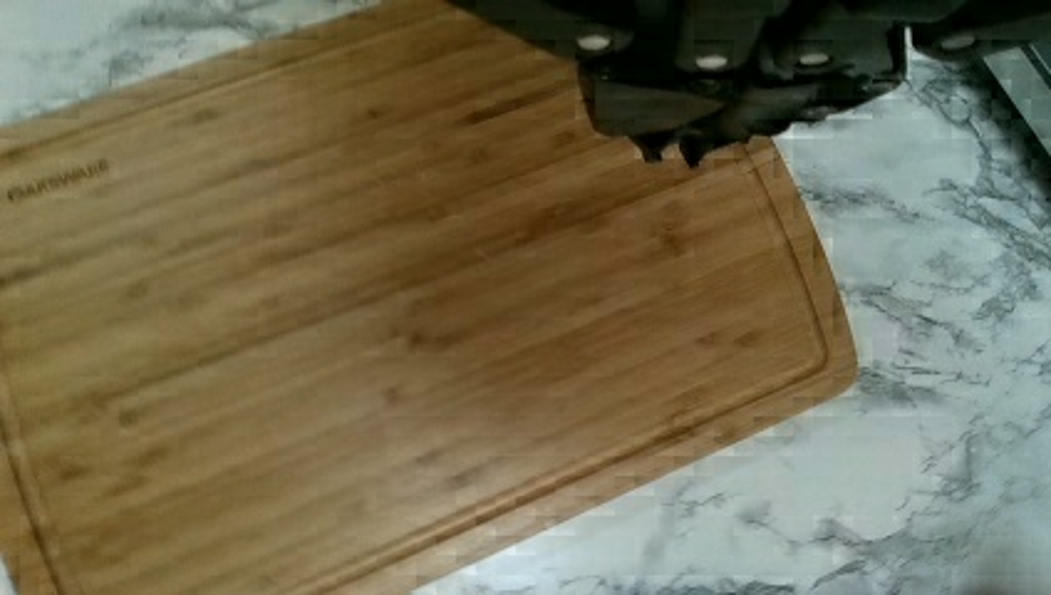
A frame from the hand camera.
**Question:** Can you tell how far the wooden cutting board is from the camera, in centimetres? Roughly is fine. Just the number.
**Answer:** 38

